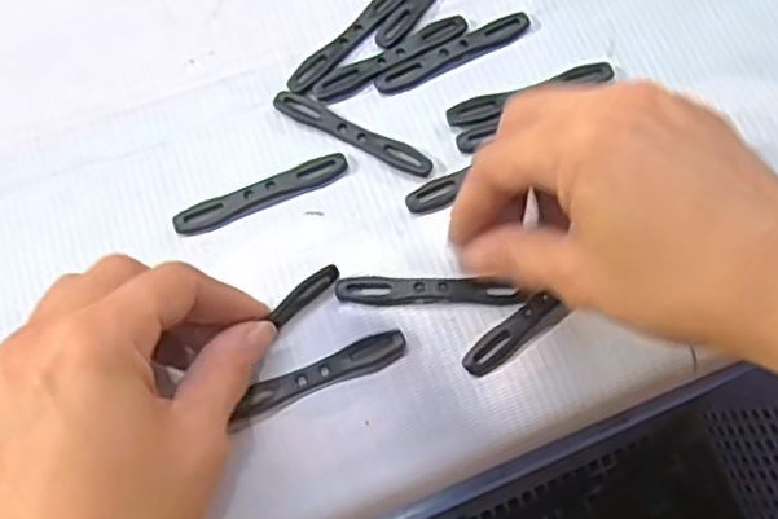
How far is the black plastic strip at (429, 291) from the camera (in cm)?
29.2
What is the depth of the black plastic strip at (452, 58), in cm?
32.5
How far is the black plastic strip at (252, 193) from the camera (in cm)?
30.6
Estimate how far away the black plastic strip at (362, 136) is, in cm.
31.4
